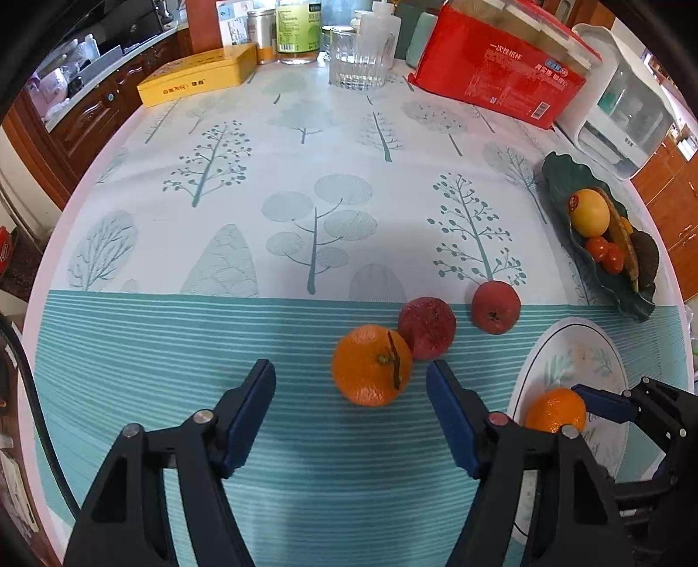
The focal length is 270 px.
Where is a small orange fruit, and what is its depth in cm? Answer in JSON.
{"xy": [371, 361], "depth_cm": 11.5}
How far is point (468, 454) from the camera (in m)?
0.07
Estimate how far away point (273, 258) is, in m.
0.17
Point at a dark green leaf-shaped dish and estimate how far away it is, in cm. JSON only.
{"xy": [563, 175], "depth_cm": 23.4}
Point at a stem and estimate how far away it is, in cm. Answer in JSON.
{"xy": [311, 272], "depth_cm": 16.6}
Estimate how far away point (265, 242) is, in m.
0.17
